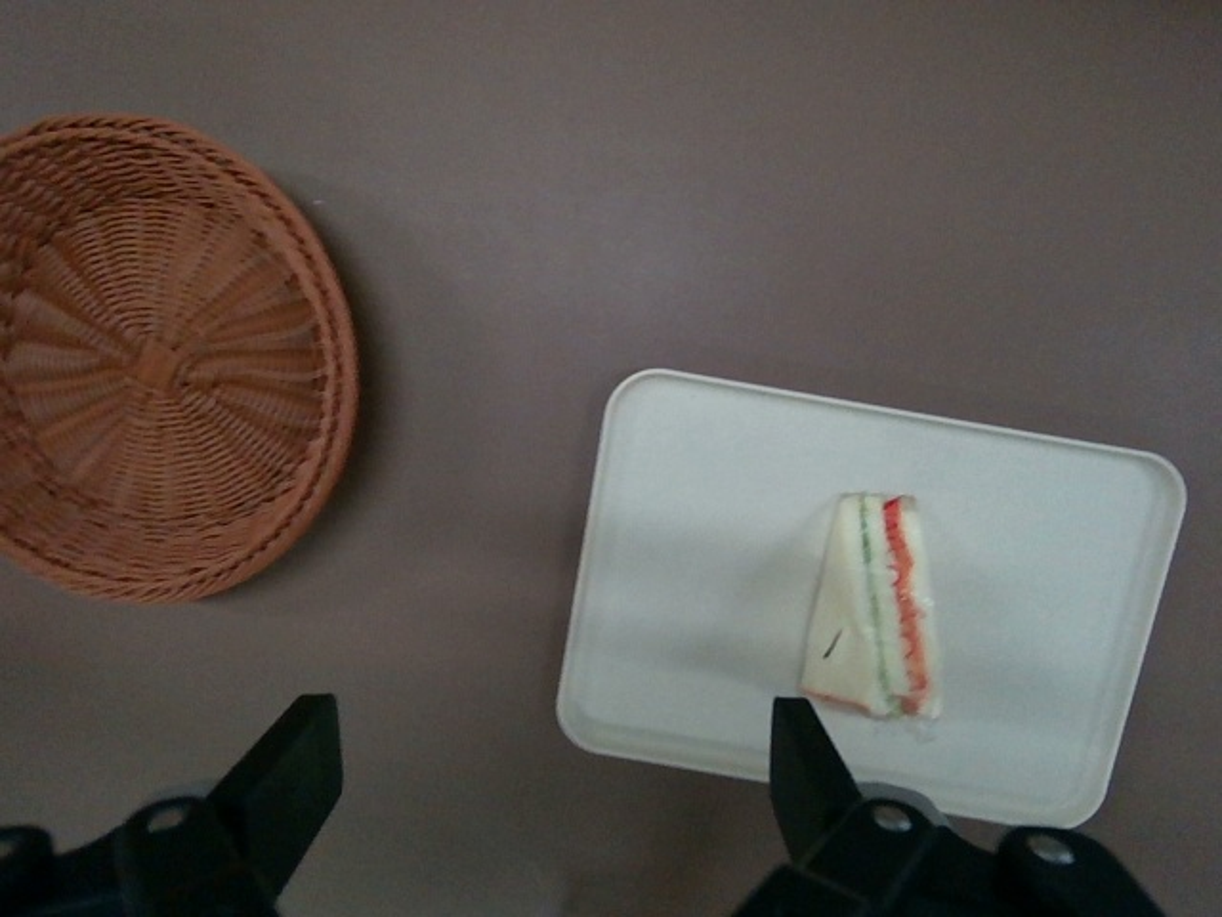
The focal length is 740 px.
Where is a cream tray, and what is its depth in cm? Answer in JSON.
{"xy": [707, 554], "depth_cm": 50.1}
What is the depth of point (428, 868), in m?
0.54
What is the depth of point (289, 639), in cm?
52.0
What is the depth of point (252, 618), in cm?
51.9
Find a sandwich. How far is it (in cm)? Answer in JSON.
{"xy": [875, 606], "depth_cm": 44.1}
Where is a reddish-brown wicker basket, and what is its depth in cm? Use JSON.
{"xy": [153, 354], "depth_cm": 48.2}
